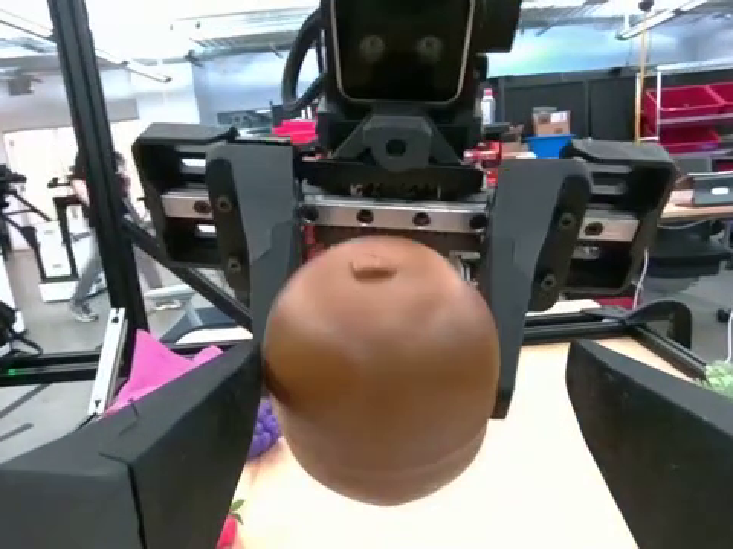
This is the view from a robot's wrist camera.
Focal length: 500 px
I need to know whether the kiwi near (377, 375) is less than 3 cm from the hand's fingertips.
yes
